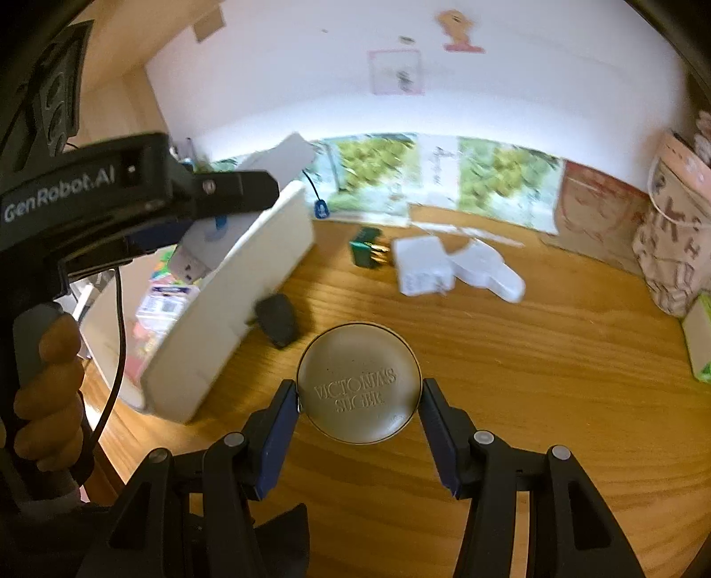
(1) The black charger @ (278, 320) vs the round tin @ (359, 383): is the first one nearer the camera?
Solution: no
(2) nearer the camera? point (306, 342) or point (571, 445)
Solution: point (571, 445)
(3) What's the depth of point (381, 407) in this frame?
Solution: roughly 104 mm
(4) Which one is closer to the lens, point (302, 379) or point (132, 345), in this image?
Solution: point (302, 379)
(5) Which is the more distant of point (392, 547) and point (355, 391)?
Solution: point (392, 547)
